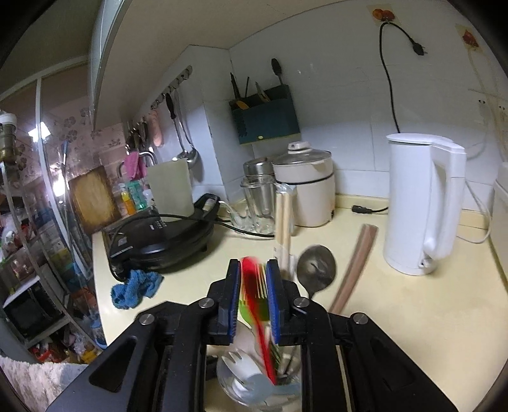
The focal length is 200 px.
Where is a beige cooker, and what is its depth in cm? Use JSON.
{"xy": [305, 190], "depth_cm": 46.7}
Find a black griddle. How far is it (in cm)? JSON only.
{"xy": [165, 234], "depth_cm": 44.7}
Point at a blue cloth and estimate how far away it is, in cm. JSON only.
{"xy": [133, 288], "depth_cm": 36.1}
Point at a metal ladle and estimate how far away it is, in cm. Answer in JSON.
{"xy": [316, 269], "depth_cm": 11.7}
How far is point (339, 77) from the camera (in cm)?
40.1
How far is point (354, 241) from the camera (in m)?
0.41
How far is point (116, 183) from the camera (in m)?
1.13
